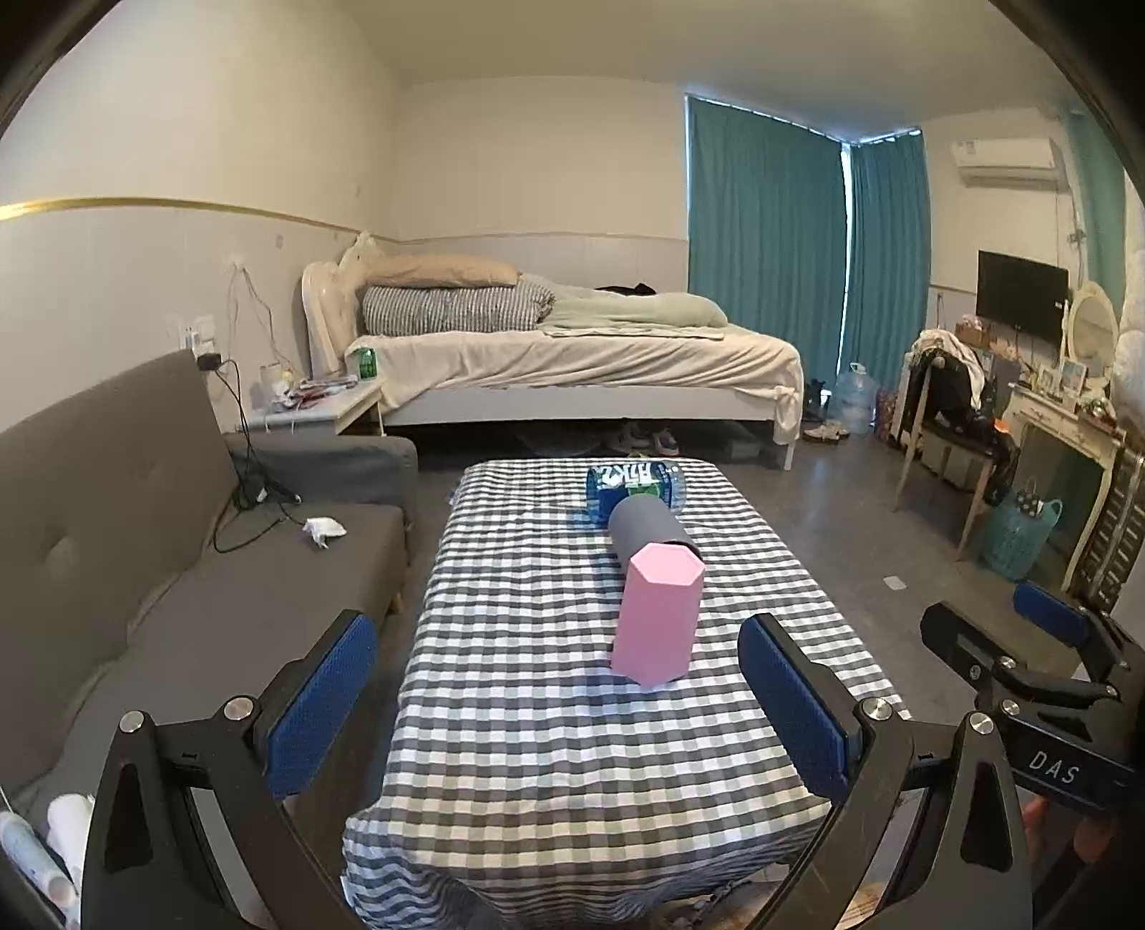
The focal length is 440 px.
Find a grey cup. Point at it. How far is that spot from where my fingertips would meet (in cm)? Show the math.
Where the fingertips would meet: at (555, 605), depth ≈ 13.1 cm
Grey cup: at (648, 526), depth ≈ 39.4 cm
Forward = object depth - fingertip depth = 39.4 - 13.1 = 26.3 cm
Right of the fingertips ≈ 8.4 cm
Down from the fingertips ≈ -0.1 cm
Straight-line distance = √(forward² + right² + down²) = √(26.3² + 8.4² + (-0.1)²) = 27.6 cm
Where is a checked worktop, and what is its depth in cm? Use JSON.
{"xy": [573, 730], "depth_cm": 27.0}
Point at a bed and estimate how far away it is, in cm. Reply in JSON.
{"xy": [573, 358], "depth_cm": 167.6}
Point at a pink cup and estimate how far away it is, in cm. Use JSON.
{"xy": [657, 617], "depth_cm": 28.5}
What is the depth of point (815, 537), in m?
1.400
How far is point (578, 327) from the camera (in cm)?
197.4
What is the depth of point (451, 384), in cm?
167.2
